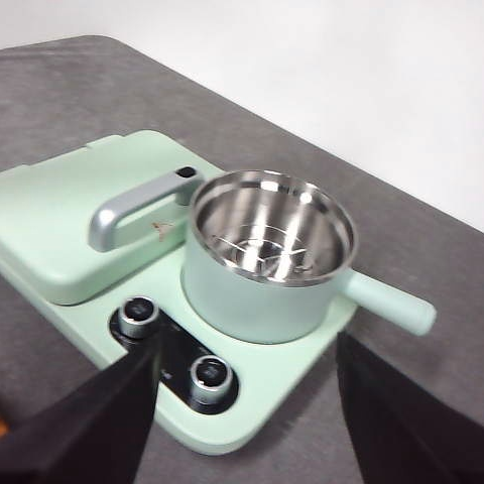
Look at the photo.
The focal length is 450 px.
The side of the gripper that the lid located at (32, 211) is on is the left.
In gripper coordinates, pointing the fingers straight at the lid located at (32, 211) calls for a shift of 20.7 cm to the left and 6.1 cm down.
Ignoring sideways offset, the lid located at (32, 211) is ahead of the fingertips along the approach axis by 31.6 cm.
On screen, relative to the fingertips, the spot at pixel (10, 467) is lower.
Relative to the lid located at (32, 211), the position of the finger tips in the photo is lower.
